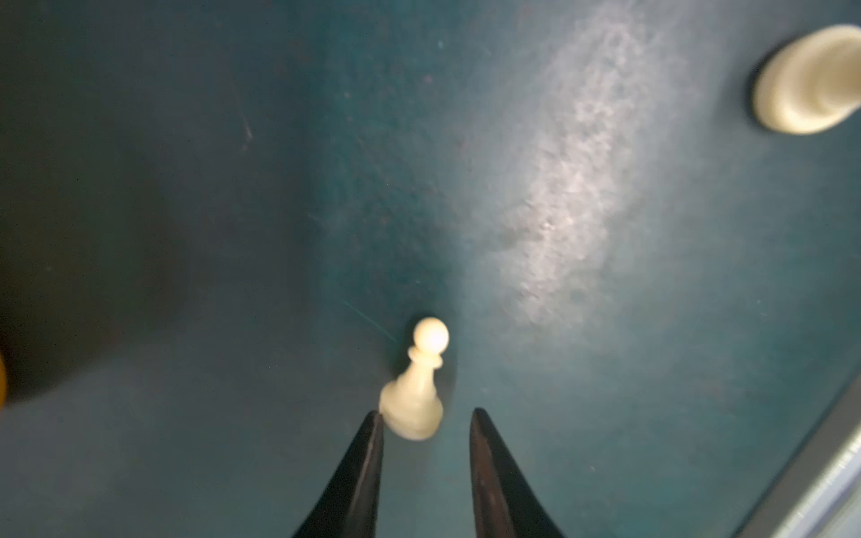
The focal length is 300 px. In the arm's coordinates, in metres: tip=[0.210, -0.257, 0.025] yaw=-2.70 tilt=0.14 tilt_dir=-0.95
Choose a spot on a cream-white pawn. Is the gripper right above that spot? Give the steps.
Cream-white pawn: pixel (410, 406)
Going straight down, the gripper lands at: (427, 422)
Offset right in the picture ≈ -0.005 m
Offset up in the picture ≈ 0.006 m
Picture right, in the arm's axes = (cos(yaw), sin(yaw)) = (cos(-2.70), sin(-2.70)) = (-0.904, -0.427)
Picture up, in the arm's axes = (-sin(yaw), cos(yaw)) = (0.427, -0.904)
Move = offset right · picture right + offset up · picture up = -0.005 · (-0.904, -0.427) + 0.006 · (0.427, -0.904) = (0.007, -0.003) m
Goal = tip + move = (0.210, -0.257) + (0.007, -0.003) = (0.217, -0.260) m
Length of the move = √(0.007² + (-0.003)²) = 0.008 m
Lined up (within 0.02 m)? 0.008 < 0.02, so yes
